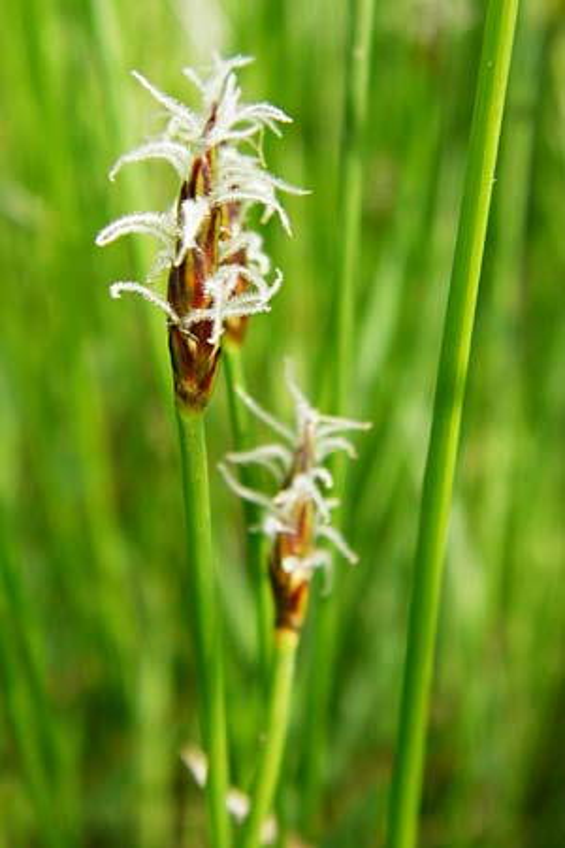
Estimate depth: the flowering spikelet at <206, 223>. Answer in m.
0.07 metres
